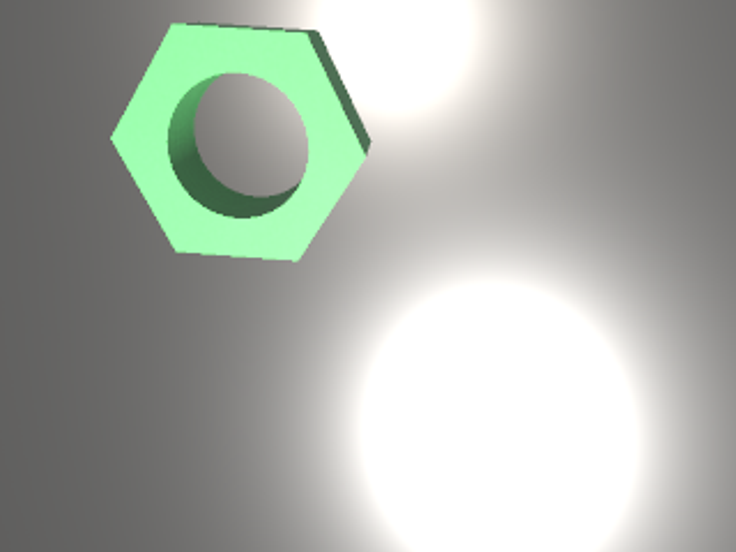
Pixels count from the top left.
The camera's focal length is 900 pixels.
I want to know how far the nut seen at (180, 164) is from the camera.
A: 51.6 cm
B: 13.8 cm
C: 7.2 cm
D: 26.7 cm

B

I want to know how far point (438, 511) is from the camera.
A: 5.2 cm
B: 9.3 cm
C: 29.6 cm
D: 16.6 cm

D

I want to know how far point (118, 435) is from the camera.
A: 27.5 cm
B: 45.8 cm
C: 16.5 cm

C

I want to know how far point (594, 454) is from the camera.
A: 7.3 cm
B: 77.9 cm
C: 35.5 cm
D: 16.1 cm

D

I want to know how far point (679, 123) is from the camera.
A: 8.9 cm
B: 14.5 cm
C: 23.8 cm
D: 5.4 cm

B

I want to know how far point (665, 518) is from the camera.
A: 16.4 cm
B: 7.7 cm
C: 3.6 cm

A

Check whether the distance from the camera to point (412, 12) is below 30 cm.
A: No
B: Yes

B

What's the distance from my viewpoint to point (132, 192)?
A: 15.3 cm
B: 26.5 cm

A

